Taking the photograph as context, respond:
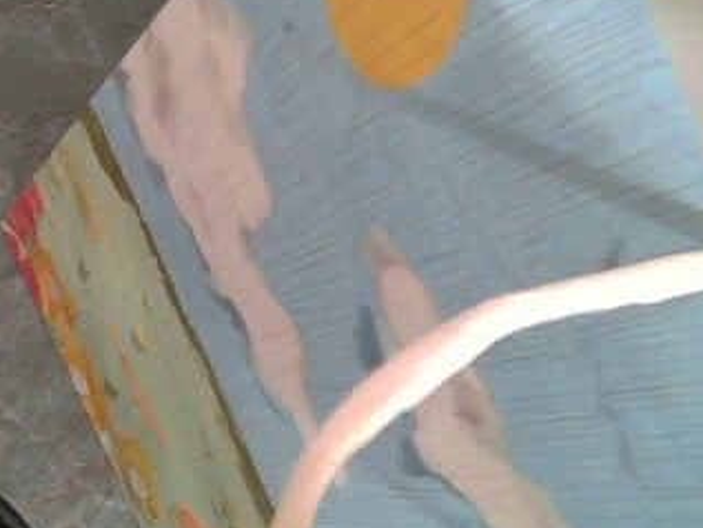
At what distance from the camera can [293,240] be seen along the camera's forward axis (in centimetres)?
15.9

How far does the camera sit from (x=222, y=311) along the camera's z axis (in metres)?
0.195

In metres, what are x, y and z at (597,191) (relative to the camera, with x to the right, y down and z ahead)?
(0.028, -0.008, 0.107)

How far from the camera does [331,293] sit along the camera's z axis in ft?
0.516

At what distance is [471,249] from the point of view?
4.94 inches

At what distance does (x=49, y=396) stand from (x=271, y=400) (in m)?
0.157

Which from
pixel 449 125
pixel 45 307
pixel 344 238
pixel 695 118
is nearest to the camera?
pixel 695 118

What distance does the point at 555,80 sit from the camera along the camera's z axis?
0.347 feet

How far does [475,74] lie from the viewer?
11.4cm

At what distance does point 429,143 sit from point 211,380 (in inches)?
4.39

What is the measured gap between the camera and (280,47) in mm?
143

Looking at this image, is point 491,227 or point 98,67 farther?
point 98,67

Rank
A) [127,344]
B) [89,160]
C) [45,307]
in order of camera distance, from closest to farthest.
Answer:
[89,160]
[127,344]
[45,307]

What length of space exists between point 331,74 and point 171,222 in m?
0.078

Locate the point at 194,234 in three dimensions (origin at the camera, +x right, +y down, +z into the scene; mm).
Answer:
(-35, -7, 193)

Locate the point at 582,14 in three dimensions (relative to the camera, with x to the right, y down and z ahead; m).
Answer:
(0.025, -0.027, 0.101)

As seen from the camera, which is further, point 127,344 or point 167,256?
point 127,344

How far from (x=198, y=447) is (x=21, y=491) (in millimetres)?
103

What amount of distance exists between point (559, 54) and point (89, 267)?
0.187 metres

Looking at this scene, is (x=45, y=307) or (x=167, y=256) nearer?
(x=167, y=256)

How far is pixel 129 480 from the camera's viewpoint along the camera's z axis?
31.2 centimetres

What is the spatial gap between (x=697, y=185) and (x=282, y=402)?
0.357 ft

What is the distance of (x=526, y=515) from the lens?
0.136 m
